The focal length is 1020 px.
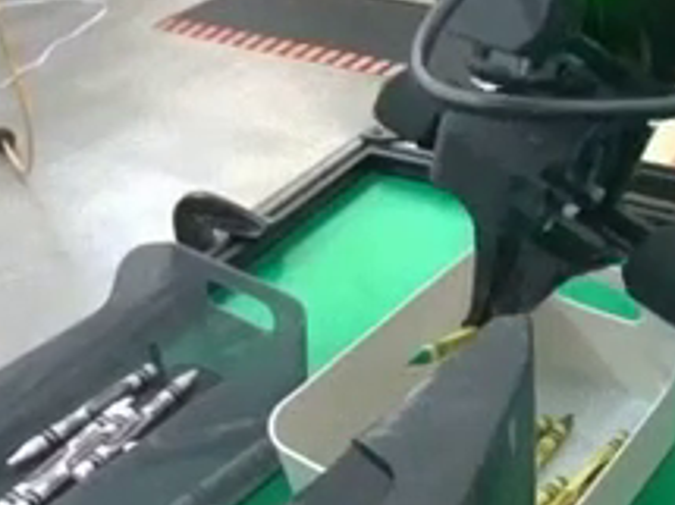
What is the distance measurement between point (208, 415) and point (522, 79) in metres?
0.257

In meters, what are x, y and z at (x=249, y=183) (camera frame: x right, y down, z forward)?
(-0.201, -0.172, 2.577)

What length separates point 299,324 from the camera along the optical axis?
0.537 m

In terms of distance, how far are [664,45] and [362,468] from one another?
0.363m

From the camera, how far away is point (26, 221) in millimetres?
2578

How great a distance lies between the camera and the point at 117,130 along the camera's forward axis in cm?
292.6

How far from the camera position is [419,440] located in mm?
76

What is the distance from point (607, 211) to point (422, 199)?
13.91 inches

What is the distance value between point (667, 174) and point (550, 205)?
389 mm

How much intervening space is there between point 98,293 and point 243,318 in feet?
5.716

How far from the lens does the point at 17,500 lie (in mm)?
560

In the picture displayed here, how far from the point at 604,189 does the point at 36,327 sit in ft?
6.288

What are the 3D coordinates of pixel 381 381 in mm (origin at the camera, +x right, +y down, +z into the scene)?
(25, 65, 530)

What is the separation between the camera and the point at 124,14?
12.058 feet

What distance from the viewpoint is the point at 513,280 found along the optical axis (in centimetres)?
46.1

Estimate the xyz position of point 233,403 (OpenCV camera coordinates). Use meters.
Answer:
(-0.048, 0.074, 0.534)

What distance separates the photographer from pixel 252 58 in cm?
320.7

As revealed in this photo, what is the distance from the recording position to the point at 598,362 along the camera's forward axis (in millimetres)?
561
